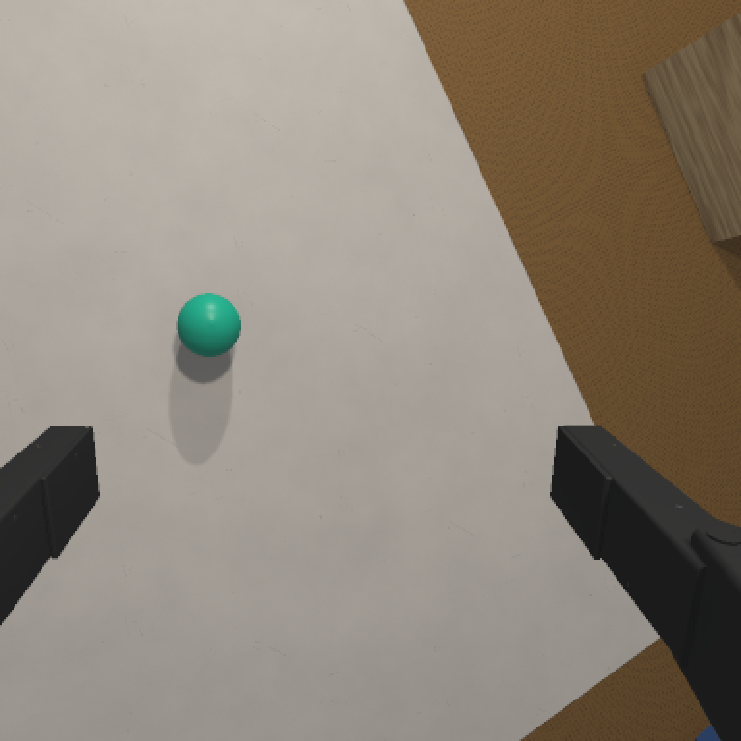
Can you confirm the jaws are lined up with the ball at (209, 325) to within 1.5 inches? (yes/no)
no
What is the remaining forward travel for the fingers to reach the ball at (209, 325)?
9.4 inches
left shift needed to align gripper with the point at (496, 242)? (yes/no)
no
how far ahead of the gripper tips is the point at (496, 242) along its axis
13.8 inches
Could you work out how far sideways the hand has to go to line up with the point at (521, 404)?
5.8 inches to the right
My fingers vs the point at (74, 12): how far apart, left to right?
6.2 inches to the left
